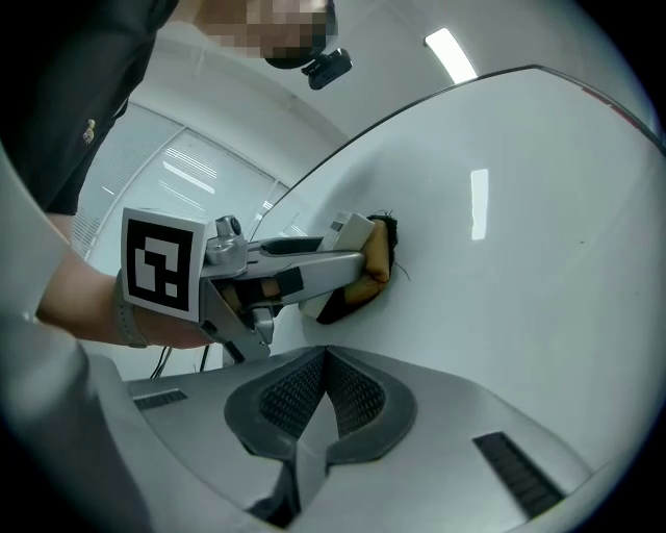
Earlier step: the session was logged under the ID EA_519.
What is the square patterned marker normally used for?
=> Visual position tracking
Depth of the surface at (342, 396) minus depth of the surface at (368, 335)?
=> -4.1 centimetres
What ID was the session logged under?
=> EA_519
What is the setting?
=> It is an indoor room with pale walls and a large, glossy white surface.
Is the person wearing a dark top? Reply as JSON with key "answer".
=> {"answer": "yes"}
